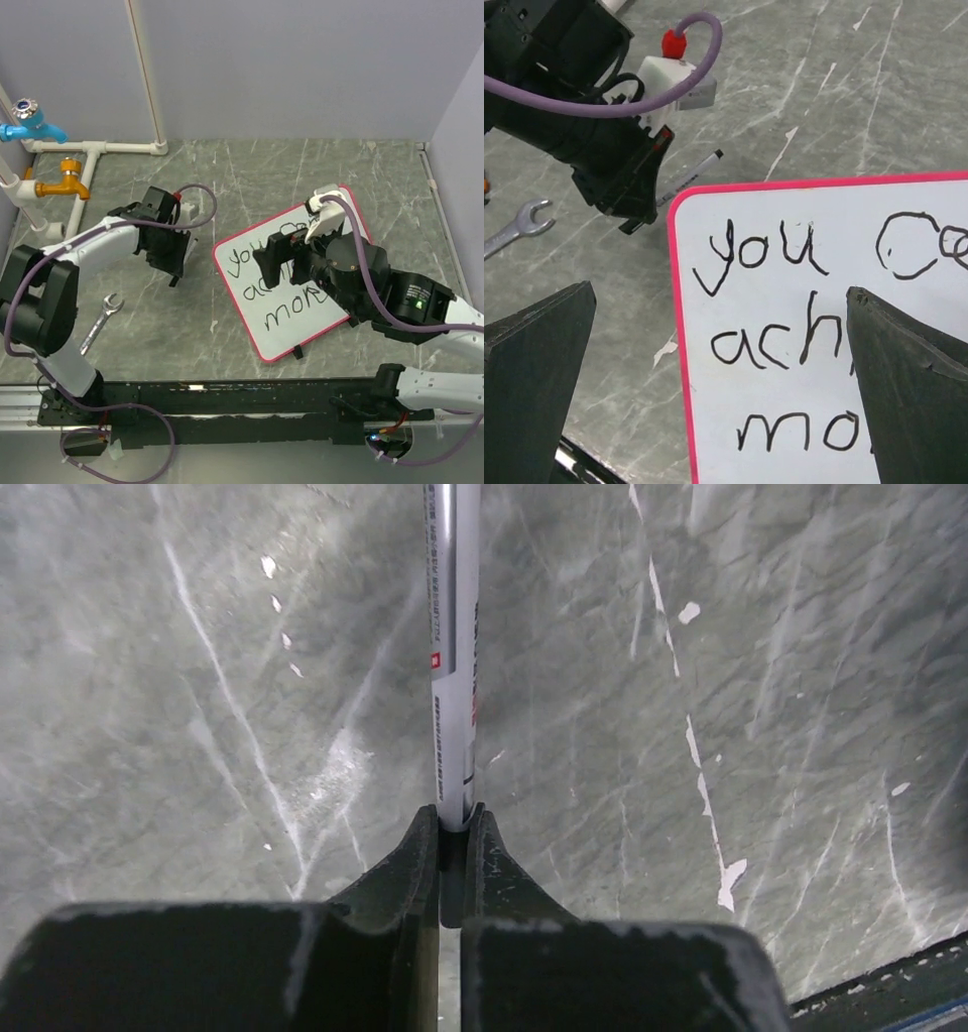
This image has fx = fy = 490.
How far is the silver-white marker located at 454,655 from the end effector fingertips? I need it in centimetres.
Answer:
It's 6 cm.
